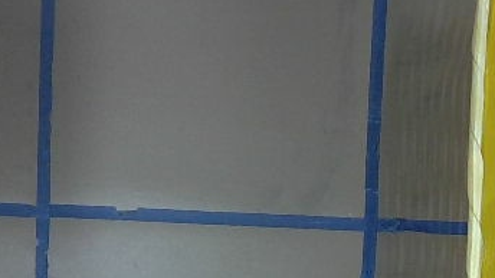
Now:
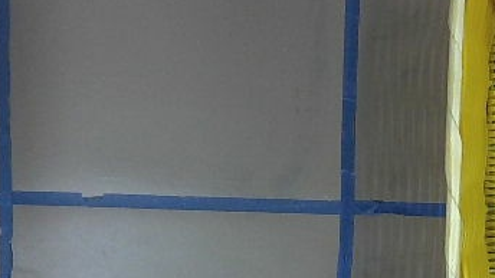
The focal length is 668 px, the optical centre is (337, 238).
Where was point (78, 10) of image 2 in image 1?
[118, 34]
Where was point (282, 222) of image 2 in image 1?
[308, 238]
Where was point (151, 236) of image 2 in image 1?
[182, 250]
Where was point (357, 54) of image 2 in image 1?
[382, 78]
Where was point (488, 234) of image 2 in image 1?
out of view
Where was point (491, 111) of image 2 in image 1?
out of view
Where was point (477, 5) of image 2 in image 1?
out of view
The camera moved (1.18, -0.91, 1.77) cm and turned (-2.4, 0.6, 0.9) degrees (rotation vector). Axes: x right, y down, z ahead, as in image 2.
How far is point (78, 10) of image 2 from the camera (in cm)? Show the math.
Match in image 1: (118, 34)
Lens distortion: small
Corrected for the turn = (118, 34) rotated by (2.4, -0.6, -0.9) degrees = (104, 6)
Shift in x = 104 - 78 = 26 px
Pixels from centre = 104 - 337 = -233 px
Depth = (focal length * move right - pixels from centre * move ahead) / shift = (668 * 1.18 - (-233) * 1.77) / 26 = (788.24 - (-412.41)) / 26 = 1200.65 / 26 = 46.2 cm
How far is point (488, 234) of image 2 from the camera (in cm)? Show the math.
Match in image 1: out of view, so can't triangulate
Estimated depth ~ 47.3 cm
